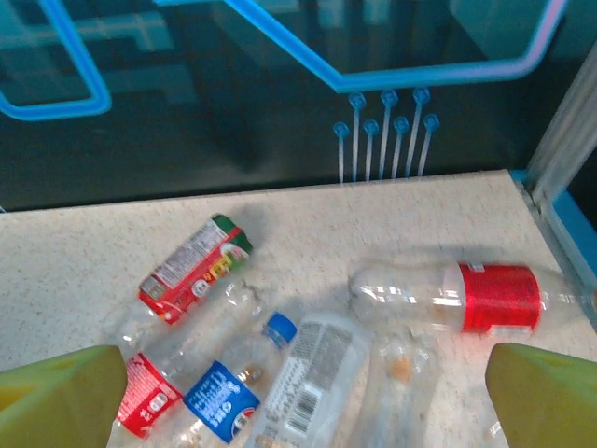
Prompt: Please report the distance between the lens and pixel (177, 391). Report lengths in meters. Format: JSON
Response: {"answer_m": 0.317}

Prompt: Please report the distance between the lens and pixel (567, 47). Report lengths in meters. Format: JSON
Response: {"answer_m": 0.375}

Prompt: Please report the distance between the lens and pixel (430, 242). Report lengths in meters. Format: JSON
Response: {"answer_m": 0.441}

